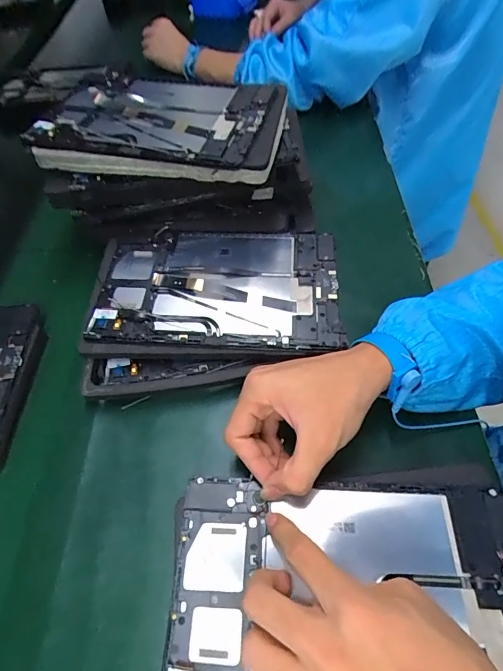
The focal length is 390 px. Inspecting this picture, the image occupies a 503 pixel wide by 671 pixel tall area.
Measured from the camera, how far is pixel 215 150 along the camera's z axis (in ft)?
1.21

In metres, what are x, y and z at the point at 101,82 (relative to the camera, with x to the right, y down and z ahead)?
(-0.171, -0.288, 0.444)

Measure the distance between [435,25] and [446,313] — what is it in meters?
0.52

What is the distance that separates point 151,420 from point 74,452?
0.07 meters

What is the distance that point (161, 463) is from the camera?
0.35 meters

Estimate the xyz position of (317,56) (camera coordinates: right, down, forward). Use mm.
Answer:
(96, -404, 564)

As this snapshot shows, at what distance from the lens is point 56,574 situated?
29.5 cm

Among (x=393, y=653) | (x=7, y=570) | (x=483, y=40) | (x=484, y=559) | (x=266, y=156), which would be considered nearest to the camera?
(x=393, y=653)

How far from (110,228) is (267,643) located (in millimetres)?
407

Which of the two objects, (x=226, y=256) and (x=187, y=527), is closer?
(x=187, y=527)

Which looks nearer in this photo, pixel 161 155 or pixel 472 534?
pixel 472 534

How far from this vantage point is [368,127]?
2.260 feet

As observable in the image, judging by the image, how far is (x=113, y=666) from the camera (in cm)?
26.7

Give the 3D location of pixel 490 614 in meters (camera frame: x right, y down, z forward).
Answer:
(0.153, 0.179, 0.250)

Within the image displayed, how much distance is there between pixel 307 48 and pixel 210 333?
47.8cm

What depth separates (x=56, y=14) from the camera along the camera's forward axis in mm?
955

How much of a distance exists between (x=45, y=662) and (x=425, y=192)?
898 mm

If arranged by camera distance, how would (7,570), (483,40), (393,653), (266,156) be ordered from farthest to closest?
(483,40), (266,156), (7,570), (393,653)

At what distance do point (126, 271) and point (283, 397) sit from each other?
0.751 feet

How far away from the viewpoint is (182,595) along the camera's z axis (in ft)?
0.88

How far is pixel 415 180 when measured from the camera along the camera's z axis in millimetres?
775

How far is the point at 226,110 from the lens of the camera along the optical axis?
40.9 cm

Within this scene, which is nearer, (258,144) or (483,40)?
(258,144)
